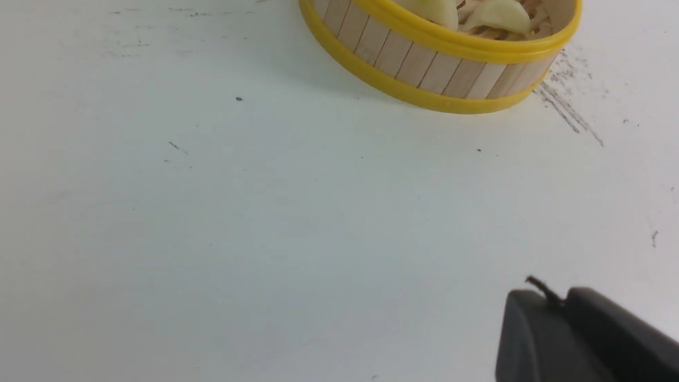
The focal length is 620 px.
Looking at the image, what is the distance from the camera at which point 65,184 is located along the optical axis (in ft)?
1.088

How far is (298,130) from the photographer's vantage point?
1.334 ft

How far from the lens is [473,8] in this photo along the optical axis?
49.5 centimetres

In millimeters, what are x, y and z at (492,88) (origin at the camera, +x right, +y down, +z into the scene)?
(110, -74, 452)

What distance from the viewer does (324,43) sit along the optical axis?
1.515ft

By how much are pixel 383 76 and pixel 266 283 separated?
189 mm

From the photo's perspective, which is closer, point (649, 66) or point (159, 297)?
point (159, 297)

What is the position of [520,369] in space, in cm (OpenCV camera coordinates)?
(3.0, 3.0, 10.6)

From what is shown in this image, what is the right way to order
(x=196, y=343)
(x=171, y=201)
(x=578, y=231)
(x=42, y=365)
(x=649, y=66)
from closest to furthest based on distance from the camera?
(x=42, y=365), (x=196, y=343), (x=171, y=201), (x=578, y=231), (x=649, y=66)

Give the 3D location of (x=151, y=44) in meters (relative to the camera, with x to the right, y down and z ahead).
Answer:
(-0.127, -0.099, 0.413)

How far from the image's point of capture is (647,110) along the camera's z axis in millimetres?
542

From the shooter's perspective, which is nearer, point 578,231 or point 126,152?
point 126,152

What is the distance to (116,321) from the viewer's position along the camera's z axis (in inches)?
11.66

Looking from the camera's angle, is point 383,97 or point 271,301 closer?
point 271,301

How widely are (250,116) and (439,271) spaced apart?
0.155 m

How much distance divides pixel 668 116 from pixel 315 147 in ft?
1.089

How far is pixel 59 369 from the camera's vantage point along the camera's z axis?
0.276m

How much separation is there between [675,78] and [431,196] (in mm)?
328

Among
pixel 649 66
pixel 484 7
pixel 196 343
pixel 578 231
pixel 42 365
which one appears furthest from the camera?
pixel 649 66

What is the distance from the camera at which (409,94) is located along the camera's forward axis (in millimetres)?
450

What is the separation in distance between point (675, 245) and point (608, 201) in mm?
53

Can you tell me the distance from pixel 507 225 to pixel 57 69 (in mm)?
302

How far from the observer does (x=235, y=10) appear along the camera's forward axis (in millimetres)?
461
